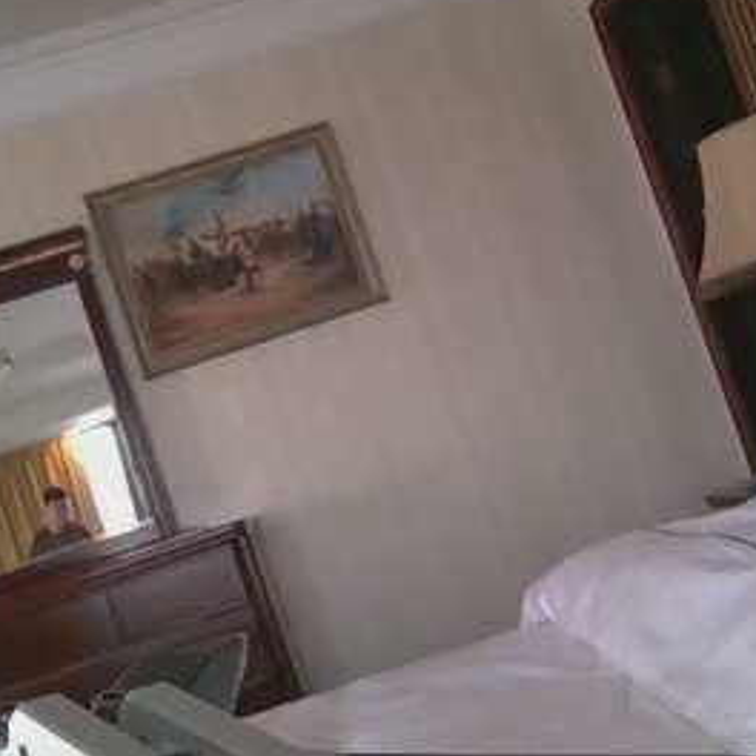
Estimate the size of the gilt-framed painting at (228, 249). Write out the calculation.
True size ≈ 79.3 cm
Opposite edges: (118, 286), (357, 207)
Apparent size = √((357 − 118)² + (286 − 207)²) = 252 px
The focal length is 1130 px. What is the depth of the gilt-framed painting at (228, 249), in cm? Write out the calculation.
Depth = focal length × true size / apparent size = 1130 × 79.3 / 252 = 355.6 cm
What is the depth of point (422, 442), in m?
3.59
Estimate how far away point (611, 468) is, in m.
3.65
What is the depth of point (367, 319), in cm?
360.2
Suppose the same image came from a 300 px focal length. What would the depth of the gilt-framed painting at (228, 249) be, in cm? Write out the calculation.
Depth = focal length × true size / apparent size = 300 × 79.3 / 252 = 94.4 cm
